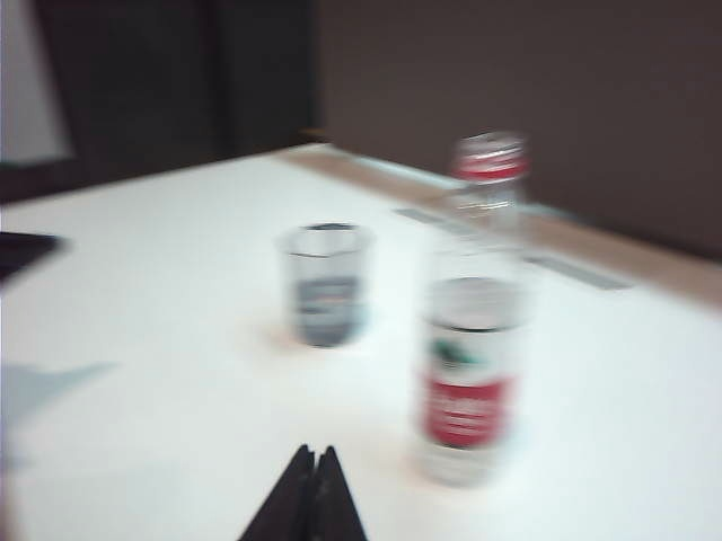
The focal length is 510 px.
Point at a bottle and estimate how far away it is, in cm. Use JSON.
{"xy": [475, 299], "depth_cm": 28.1}
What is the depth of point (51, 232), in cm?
81.0
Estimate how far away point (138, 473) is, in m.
0.370
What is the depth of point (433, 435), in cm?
33.6
